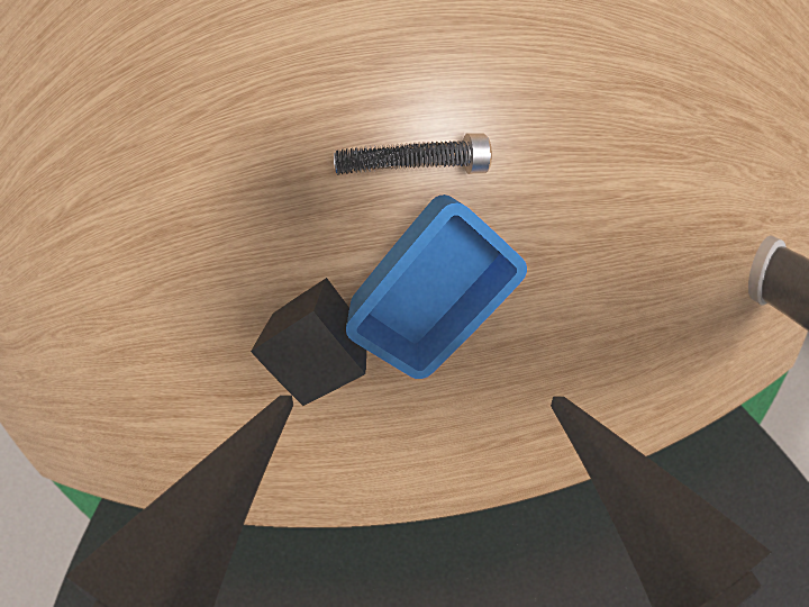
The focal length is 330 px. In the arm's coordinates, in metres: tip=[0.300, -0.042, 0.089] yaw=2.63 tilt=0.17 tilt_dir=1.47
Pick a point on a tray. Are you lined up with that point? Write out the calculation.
Tray: at (434, 289)
Where the gripper would land: (405, 290)
Offset right in the picture ≈ 0.020 m
Offset up in the picture ≈ 0.001 m
Picture right, in the arm's axes = (cos(yaw), sin(yaw)) = (cos(2.63), sin(2.63)) = (-0.872, 0.490)
Picture up, in the arm's axes = (-sin(yaw), cos(yaw)) = (-0.490, -0.872)
Move = offset right × picture right + offset up × picture up = 0.020 × (-0.872, 0.490) + 0.001 × (-0.490, -0.872) = (-0.018, 0.009) m
Goal = tip + move = (0.300, -0.042) + (-0.018, 0.009) = (0.282, -0.033) m
Distance to move = √((-0.018)² + 0.009²) = 0.02012 m
Lined up (within 0.02 m)? 0.02012 ≥ 0.02, so no
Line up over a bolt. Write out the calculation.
Bolt: at (419, 155)
Where the gripper would land: (405, 290)
Offset right in the picture ≈ 0.006 m
Offset up in the picture ≈ 0.089 m
Picture right, in the arm's axes = (cos(yaw), sin(yaw)) = (cos(2.63), sin(2.63)) = (-0.872, 0.490)
Picture up, in the arm's axes = (-sin(yaw), cos(yaw)) = (-0.490, -0.872)
Move = offset right × picture right + offset up × picture up = 0.006 × (-0.872, 0.490) + 0.089 × (-0.490, -0.872) = (-0.049, -0.075) m
Goal = tip + move = (0.300, -0.042) + (-0.049, -0.075) = (0.251, -0.117) m
Distance to move = √((-0.049)² + (-0.075)²) = 0.090 m
Lined up already (within 0.02 m)? 0.090 ≥ 0.02, so no
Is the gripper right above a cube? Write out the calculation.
Cube: at (311, 344)
Where the gripper would land: (405, 290)
Offset right in the picture ≈ -0.056 m
Offset up in the picture ≈ -0.012 m
Picture right, in the arm's axes = (cos(yaw), sin(yaw)) = (cos(2.63), sin(2.63)) = (-0.872, 0.490)
Picture up, in the arm's axes = (-sin(yaw), cos(yaw)) = (-0.490, -0.872)
Move = offset right × picture right + offset up × picture up = -0.056 × (-0.872, 0.490) + (-0.012) × (-0.490, -0.872) = (0.055, -0.017) m
Goal = tip + move = (0.300, -0.042) + (0.055, -0.017) = (0.355, -0.059) m
Distance to move = √(0.055² + (-0.017)²) = 0.058 m
Lined up (within 0.02 m)? 0.058 ≥ 0.02, so no
